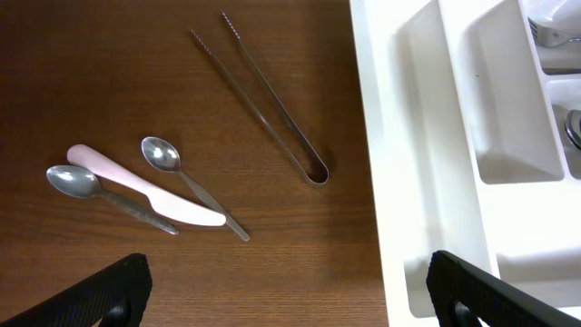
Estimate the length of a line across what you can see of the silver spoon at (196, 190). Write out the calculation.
Actual size ≈ 13.9 cm
Opposite edges: (144, 138), (246, 240)
Size in pixels = √((246 − 144)² + (240 − 138)²) = 144 px
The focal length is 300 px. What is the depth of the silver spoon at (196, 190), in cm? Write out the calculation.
Distance = focal length × actual size ÷ size in pixels = 300 × 13.9 ÷ 144 = 29.0 cm
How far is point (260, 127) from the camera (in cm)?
31.0
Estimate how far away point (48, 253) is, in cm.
27.6
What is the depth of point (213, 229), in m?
0.286
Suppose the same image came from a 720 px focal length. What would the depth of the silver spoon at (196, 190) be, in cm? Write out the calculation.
Distance = focal length × actual size ÷ size in pixels = 720 × 13.9 ÷ 144 = 69.5 cm
